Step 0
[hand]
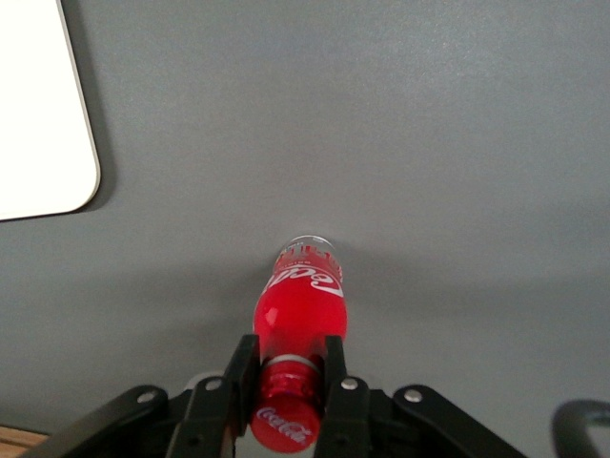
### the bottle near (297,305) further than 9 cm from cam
Yes

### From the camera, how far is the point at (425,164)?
~28.0 cm

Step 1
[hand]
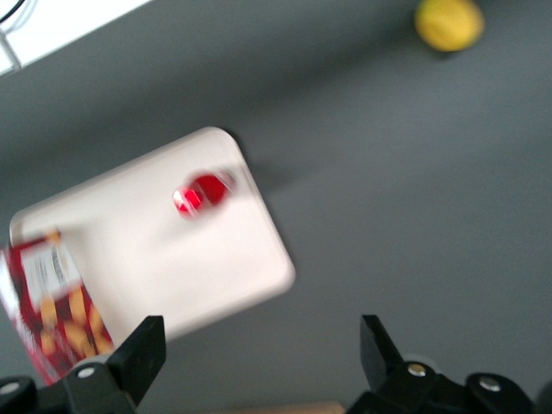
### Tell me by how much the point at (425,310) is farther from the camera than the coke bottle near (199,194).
~15.3 cm

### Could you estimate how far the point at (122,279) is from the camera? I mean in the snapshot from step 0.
~30.6 cm

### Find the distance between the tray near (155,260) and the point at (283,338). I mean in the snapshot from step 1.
~24.0 cm

